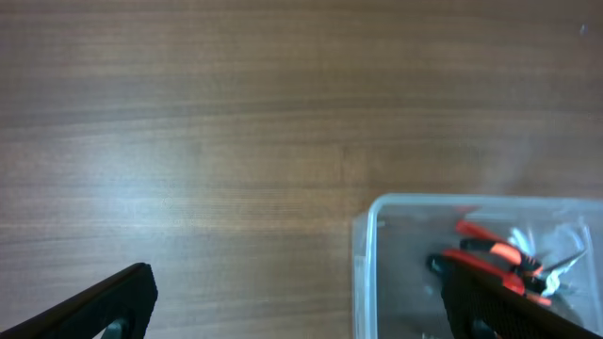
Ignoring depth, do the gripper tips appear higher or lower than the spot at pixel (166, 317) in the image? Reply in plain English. The gripper tips are higher in the image.
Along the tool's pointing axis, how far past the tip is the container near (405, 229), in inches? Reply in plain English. Projected onto the approach axis, the distance from the fingertips to the container near (405, 229) comes to 8.3 inches.
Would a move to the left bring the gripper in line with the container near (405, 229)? No
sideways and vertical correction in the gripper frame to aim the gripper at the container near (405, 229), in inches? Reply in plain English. The sideways and vertical offset from the gripper's axis to the container near (405, 229) is 4.6 inches right and 5.5 inches down.
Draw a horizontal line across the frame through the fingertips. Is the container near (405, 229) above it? Yes.
